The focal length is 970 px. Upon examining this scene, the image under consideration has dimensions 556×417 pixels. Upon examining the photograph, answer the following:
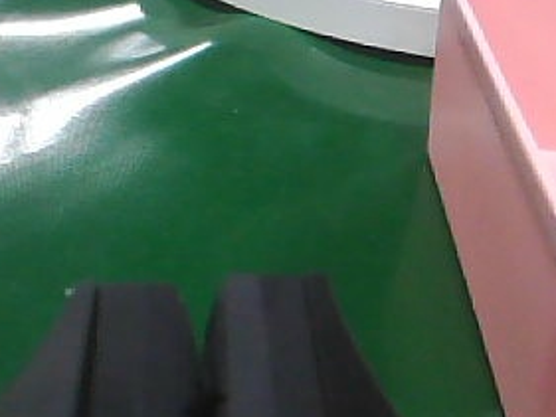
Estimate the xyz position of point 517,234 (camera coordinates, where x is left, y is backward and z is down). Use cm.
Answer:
(-7.5, -31.8, 0.7)

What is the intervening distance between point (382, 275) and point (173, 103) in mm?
173

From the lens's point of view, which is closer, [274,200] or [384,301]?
[384,301]

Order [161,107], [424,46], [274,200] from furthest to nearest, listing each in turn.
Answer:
[424,46] → [161,107] → [274,200]

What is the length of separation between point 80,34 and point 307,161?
0.20m

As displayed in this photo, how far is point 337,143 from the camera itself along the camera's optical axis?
0.50 metres

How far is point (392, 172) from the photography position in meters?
0.48

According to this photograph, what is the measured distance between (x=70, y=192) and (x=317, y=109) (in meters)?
0.15

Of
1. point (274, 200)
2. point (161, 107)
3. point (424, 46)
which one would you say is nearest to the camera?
point (274, 200)

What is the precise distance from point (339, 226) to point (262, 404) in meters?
0.34

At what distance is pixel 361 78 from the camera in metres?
0.57

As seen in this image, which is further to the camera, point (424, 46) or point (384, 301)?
point (424, 46)

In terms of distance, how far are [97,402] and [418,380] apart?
0.27m

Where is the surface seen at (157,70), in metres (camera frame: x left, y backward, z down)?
(0.069, -0.556, -0.079)

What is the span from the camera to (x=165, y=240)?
0.41m

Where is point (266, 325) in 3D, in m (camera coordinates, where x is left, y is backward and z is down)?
(0.001, -0.108, 0.012)

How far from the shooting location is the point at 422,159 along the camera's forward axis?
49.4 centimetres

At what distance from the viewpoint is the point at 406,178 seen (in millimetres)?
477

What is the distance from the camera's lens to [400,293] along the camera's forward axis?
39.9cm

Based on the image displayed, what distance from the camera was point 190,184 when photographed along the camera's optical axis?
17.91 inches

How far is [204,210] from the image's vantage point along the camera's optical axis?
438mm

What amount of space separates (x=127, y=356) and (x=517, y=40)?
0.40 m
